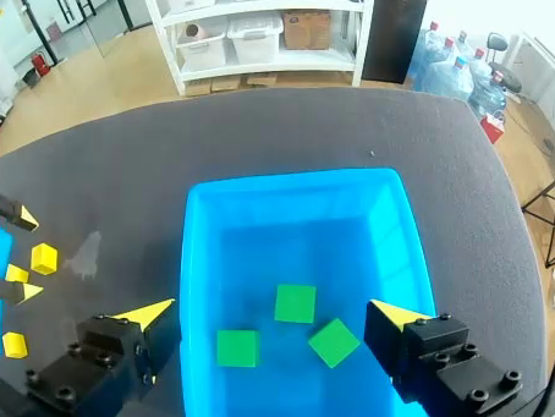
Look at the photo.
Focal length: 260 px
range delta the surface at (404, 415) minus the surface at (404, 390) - 0.074 metres
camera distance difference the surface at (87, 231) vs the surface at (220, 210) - 0.052 metres
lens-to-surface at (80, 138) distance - 0.358 metres
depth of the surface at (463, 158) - 0.282 metres
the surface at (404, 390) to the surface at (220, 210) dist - 0.187 metres
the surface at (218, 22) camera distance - 1.158 metres
